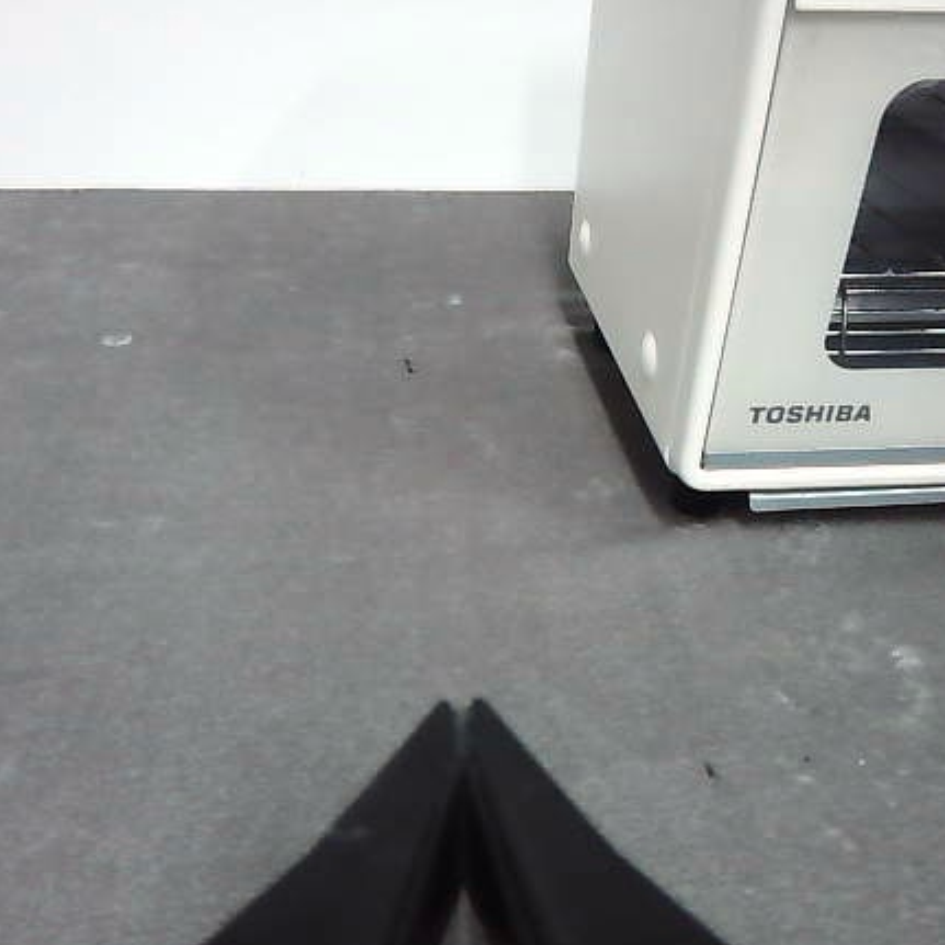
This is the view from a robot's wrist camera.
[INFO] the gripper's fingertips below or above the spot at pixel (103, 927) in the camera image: above
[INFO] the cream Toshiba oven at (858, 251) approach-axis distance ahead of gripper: 8 inches
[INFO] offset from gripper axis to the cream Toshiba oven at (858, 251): 5 inches right / 1 inch up
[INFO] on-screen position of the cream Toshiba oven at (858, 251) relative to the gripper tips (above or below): above
